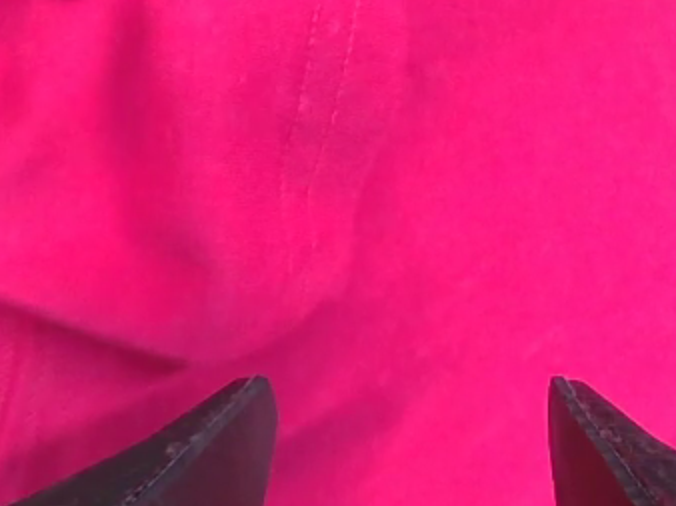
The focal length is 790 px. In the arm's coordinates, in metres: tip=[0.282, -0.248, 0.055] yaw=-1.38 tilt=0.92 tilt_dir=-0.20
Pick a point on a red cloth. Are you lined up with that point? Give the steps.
Red cloth: at (399, 117)
Where the gripper would land if it went straight down: (337, 366)
Error right in the picture ≈ 0.015 m
Error up in the picture ≈ 0.059 m
Picture right, in the arm's axes = (cos(yaw), sin(yaw)) = (cos(-1.38), sin(-1.38)) = (0.190, -0.982)
Picture up, in the arm's axes = (-sin(yaw), cos(yaw)) = (0.982, 0.190)
Move = error right * picture right + error up * picture up = 0.015 * (0.190, -0.982) + 0.059 * (0.982, 0.190) = (0.061, -0.004) m
New position = tip + move = (0.282, -0.248) + (0.061, -0.004) = (0.343, -0.252) m
Distance to move = sqrt(0.061^2 + (-0.004)^2) = 0.061 m
Lined up (within 0.02 m)? 0.061 >= 0.02, so no
